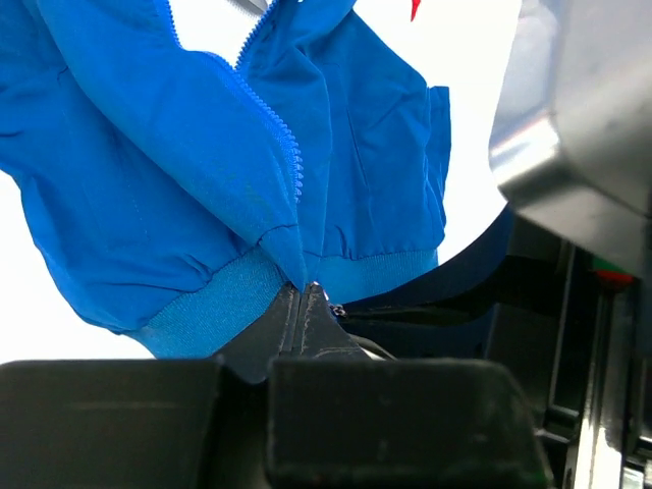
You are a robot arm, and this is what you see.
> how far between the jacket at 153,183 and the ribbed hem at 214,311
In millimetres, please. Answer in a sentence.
The distance separating the jacket at 153,183 and the ribbed hem at 214,311 is roughly 77 mm.
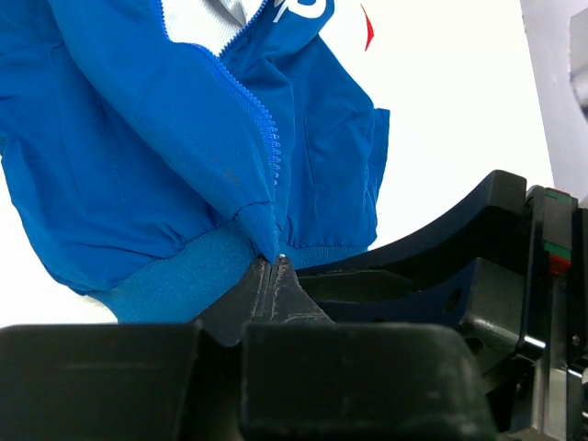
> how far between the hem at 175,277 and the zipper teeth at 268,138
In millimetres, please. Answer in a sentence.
The distance separating the hem at 175,277 and the zipper teeth at 268,138 is roughly 93 mm.
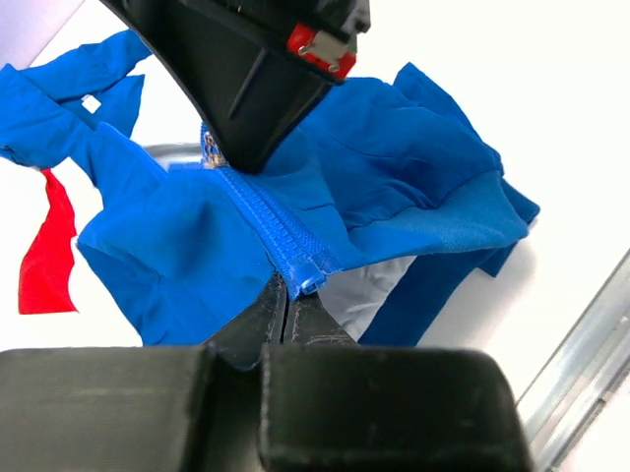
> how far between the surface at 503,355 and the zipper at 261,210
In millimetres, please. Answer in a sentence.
The distance separating the surface at 503,355 and the zipper at 261,210 is roughly 247 mm.
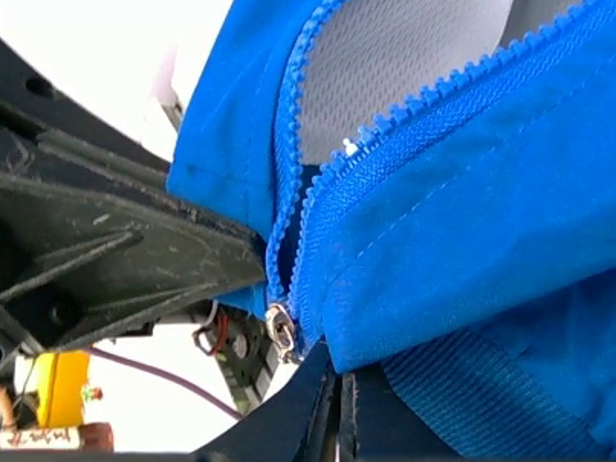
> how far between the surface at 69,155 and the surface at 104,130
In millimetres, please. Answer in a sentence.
The distance separating the surface at 69,155 and the surface at 104,130 is roughly 13 mm.
